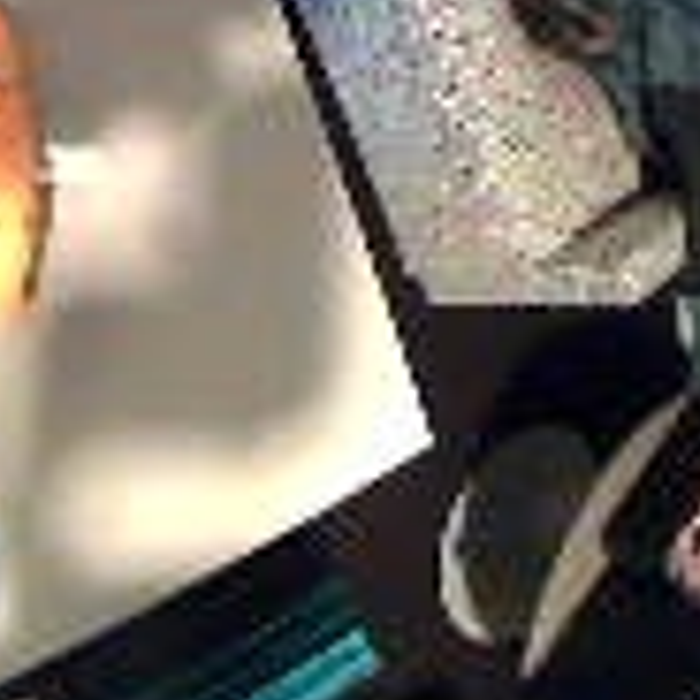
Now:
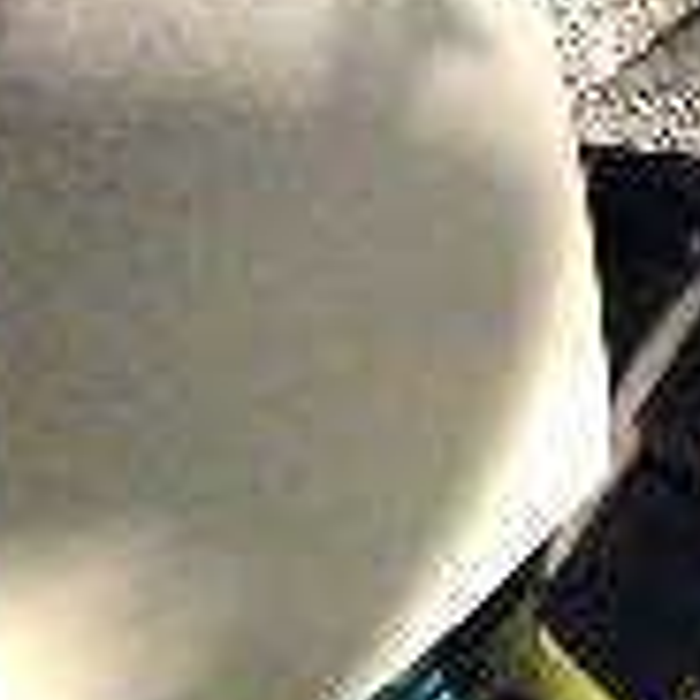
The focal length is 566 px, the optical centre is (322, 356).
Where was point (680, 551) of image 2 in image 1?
[641, 647]
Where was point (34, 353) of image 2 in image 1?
[174, 307]
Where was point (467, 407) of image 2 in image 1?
[325, 367]
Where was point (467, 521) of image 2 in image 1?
[332, 428]
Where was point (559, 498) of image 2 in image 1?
[392, 441]
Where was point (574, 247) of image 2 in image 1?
[376, 309]
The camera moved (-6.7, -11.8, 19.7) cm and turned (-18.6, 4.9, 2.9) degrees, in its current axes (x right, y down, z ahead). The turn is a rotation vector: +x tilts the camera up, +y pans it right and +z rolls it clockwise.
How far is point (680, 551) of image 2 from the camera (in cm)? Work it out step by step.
Match in image 1: (641, 647)
Lens distortion: too large to triangulate
Depth: about 71.0 cm
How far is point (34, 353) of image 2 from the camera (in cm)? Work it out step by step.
Match in image 1: (174, 307)
Lens distortion: too large to triangulate
Depth: about 8.2 cm
